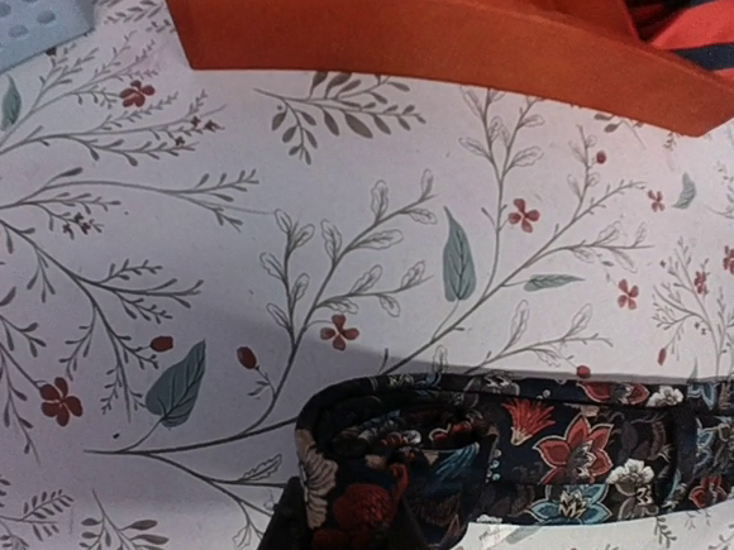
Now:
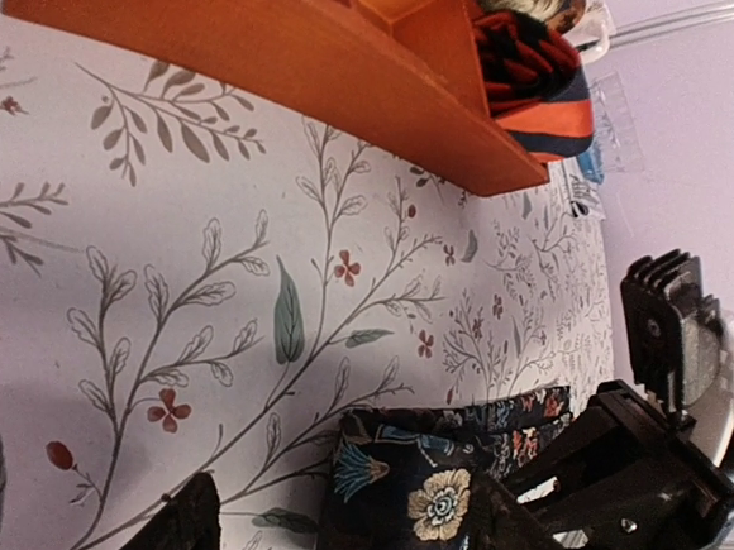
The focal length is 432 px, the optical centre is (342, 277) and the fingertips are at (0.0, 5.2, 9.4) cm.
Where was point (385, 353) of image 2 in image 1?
[573, 300]
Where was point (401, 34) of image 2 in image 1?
out of view
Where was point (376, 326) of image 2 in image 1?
[561, 272]
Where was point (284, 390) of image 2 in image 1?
[452, 325]
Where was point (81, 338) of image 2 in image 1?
[270, 273]
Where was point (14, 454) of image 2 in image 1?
[213, 353]
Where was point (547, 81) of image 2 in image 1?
out of view
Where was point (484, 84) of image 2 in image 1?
[628, 8]
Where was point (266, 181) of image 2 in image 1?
[429, 145]
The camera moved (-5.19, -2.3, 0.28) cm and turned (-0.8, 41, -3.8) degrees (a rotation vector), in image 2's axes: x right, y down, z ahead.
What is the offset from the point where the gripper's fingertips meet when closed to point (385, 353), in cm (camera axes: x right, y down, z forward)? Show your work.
Match in image 1: (573, 300)
Lens distortion: too large to triangulate
Estimated depth ~ 18.0 cm
Right of the camera = (x - centre x) * depth / focal length = (385 - 342) * 18.0 / 432 = 1.8 cm
Down from the camera = (y - centre y) * depth / focal length = (353 - 277) * 18.0 / 432 = 3.2 cm
Offset = (right, down, depth) - fingertips = (1.8, 3.2, 18.0) - (0.0, 5.2, 9.4) = (1.8, -2.0, 8.6) cm
Between the fingers? no
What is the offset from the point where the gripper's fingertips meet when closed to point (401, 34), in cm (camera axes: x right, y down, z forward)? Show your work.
Match in image 1: out of view, so can't triangulate
Estimated depth ~ 20.7 cm
Right of the camera ~ 3.2 cm
Down from the camera ~ -13.1 cm
Offset = (right, down, depth) - fingertips = (3.2, -13.1, 20.7) - (0.0, 5.2, 9.4) = (3.2, -18.3, 11.3) cm
Between the fingers? no
